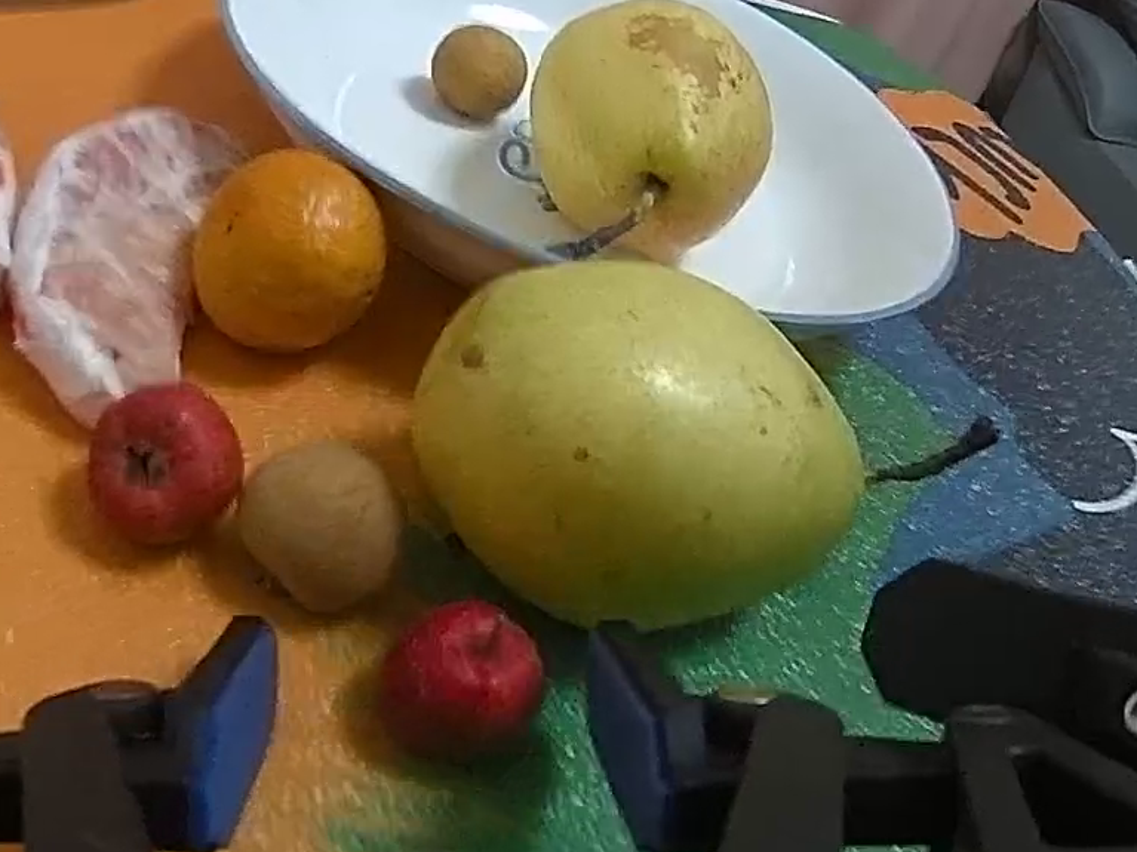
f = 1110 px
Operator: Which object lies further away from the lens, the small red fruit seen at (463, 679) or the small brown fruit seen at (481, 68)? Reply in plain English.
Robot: The small brown fruit.
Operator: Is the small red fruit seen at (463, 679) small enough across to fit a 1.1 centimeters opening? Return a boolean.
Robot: false
